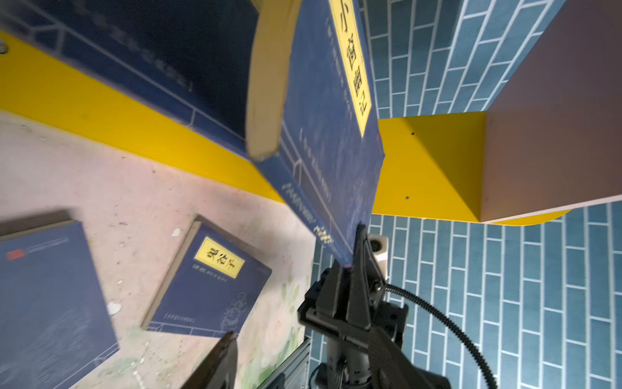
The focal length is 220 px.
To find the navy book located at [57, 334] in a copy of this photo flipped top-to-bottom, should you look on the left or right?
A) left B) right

A

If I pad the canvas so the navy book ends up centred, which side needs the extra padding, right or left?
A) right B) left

B

